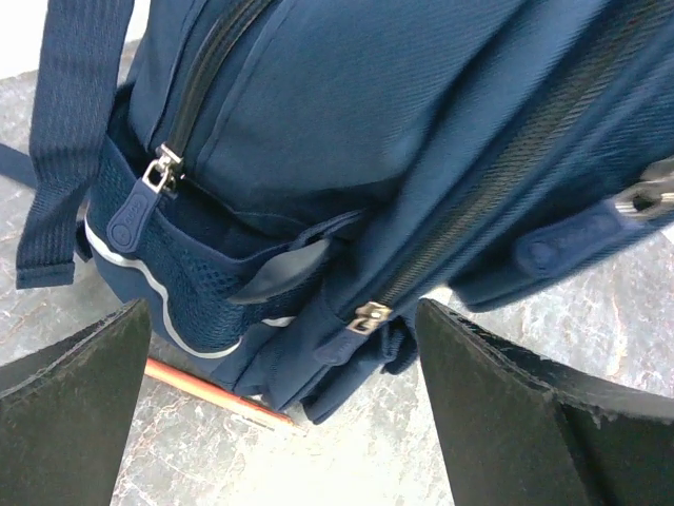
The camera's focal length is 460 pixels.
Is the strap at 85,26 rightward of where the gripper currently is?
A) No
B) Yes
A)
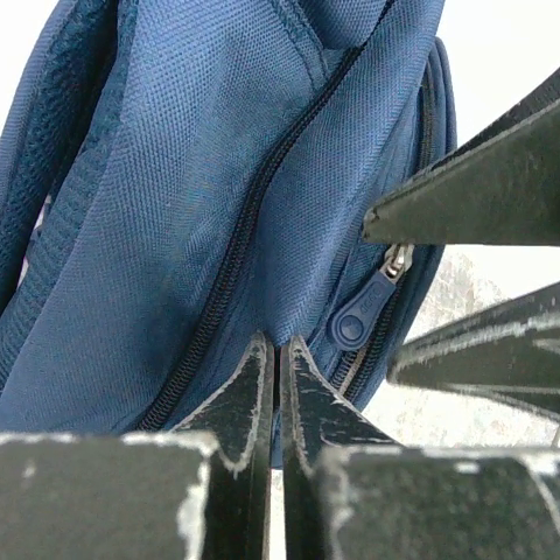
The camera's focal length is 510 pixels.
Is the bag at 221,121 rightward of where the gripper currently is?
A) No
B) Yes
A)
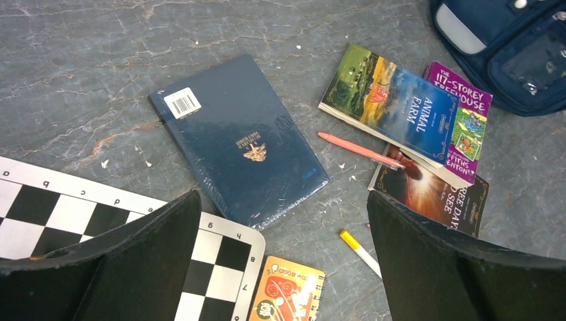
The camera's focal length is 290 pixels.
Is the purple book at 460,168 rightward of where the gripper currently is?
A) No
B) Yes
B)
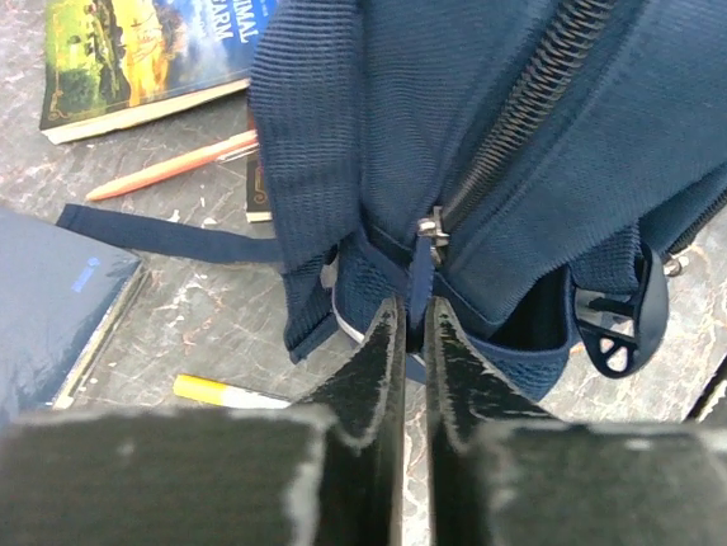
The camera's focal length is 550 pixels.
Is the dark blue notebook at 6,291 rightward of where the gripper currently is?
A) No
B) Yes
A)
